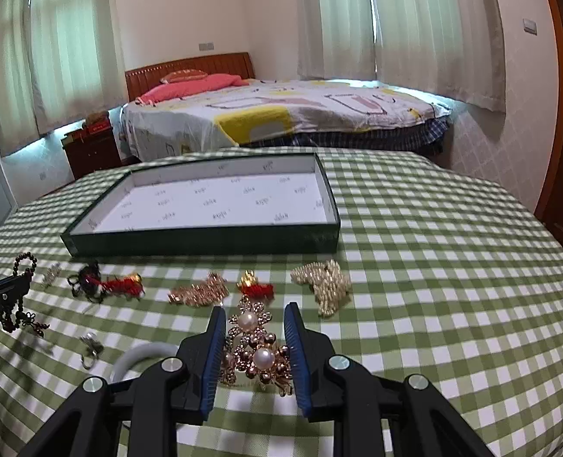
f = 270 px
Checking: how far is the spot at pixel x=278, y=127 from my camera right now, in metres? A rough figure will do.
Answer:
0.68m.
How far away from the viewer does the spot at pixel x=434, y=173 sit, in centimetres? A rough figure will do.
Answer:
43cm.
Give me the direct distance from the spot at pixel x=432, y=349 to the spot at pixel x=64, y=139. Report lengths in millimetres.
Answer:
2436mm.
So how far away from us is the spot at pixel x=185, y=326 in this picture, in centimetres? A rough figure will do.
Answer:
19cm.
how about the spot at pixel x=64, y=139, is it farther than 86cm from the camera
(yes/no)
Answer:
Yes.
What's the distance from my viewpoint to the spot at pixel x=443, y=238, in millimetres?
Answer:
272mm.
